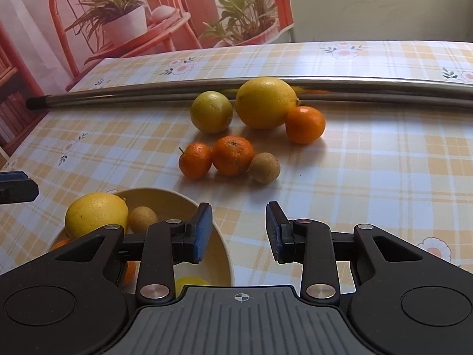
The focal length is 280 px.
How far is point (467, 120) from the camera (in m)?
0.23
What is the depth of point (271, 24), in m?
1.09
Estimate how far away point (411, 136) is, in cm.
23.9
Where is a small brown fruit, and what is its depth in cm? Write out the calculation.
Pixel: (265, 168)
Endpoints: (254, 157), (275, 179)
Size in pixels = sqrt((275 - 254)^2 + (179 - 157)^2) = 30 px
Real size: about 2.6 cm
Distance = focal length * real size / size in pixels = 280 * 2.6 / 30 = 24.3 cm
